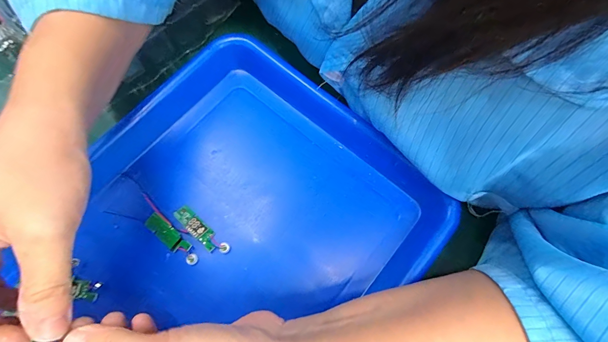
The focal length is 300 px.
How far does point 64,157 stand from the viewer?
0.493ft

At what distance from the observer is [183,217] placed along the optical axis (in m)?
0.235

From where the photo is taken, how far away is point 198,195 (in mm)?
245

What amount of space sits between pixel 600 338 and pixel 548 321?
1.9 cm

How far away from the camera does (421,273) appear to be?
0.677ft

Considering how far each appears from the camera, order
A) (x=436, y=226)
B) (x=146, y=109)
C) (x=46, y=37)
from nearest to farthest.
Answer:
(x=46, y=37)
(x=436, y=226)
(x=146, y=109)

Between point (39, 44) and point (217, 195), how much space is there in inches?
5.53

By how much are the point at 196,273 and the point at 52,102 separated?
14.1 centimetres

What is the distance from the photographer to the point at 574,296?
0.483ft

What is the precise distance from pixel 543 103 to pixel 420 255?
4.75 inches

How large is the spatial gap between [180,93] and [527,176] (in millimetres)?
256

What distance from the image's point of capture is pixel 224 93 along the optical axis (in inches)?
10.79

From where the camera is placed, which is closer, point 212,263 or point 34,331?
point 34,331

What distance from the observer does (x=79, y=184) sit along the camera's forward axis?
0.501ft

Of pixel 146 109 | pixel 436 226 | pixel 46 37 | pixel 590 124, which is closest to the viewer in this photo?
pixel 590 124

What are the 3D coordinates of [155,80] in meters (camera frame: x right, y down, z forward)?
(-0.138, -0.084, 0.282)

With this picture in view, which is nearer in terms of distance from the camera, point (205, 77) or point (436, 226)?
point (436, 226)

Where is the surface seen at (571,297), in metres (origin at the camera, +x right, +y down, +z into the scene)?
(0.130, 0.062, 0.148)

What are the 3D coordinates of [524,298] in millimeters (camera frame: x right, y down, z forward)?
(117, 68, 161)

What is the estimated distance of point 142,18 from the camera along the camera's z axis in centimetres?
21.6

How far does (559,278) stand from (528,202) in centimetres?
4.9

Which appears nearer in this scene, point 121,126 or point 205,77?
point 121,126

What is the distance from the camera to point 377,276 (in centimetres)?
22.6
